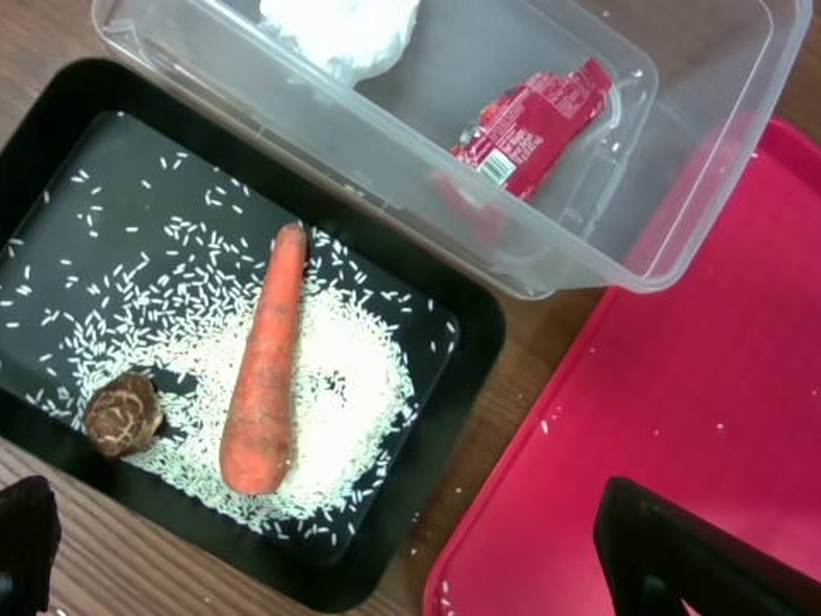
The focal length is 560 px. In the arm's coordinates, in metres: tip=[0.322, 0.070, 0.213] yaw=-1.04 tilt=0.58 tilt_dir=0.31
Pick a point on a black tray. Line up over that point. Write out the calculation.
Black tray: pixel (81, 130)
Spot straight below the gripper: (274, 417)
Gap right in the picture ≈ -0.111 m
Gap up in the picture ≈ 0.156 m
Picture right, in the arm's axes = (cos(yaw), sin(yaw)) = (cos(-1.04), sin(-1.04)) = (0.506, -0.862)
Picture up, in the arm's axes = (-sin(yaw), cos(yaw)) = (0.862, 0.506)
Move = gap right * picture right + gap up * picture up = -0.111 * (0.506, -0.862) + 0.156 * (0.862, 0.506) = (0.078, 0.175) m
New position = tip + move = (0.322, 0.070) + (0.078, 0.175) = (0.400, 0.245) m
Length of the move = sqrt(0.078^2 + 0.175^2) = 0.192 m
Lined up before the move (within 0.02 m)? 0.192 >= 0.02, so no
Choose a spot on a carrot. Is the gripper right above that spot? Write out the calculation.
Carrot: pixel (255, 445)
Spot straight below the gripper: (274, 417)
Gap right in the picture ≈ -0.009 m
Gap up in the picture ≈ -0.014 m
Picture right, in the arm's axes = (cos(yaw), sin(yaw)) = (cos(-1.04), sin(-1.04)) = (0.506, -0.862)
Picture up, in the arm's axes = (-sin(yaw), cos(yaw)) = (0.862, 0.506)
Move = gap right * picture right + gap up * picture up = -0.009 * (0.506, -0.862) + (-0.014) * (0.862, 0.506) = (-0.017, 0.001) m
New position = tip + move = (0.322, 0.070) + (-0.017, 0.001) = (0.305, 0.071) m
Length of the move = sqrt((-0.017)^2 + 0.001^2) = 0.017 m
Lined up (within 0.02 m)? 0.017 < 0.02, so yes
